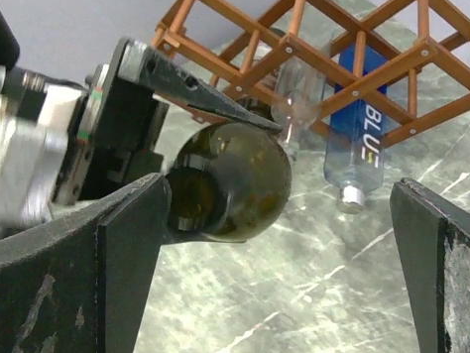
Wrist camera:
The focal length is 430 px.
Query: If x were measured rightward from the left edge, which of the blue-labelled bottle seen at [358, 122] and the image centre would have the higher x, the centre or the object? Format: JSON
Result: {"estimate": "the object"}
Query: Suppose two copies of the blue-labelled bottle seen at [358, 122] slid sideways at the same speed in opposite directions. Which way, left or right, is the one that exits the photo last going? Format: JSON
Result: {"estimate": "left"}
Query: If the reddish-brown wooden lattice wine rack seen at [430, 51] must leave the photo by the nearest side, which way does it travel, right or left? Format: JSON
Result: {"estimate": "right"}
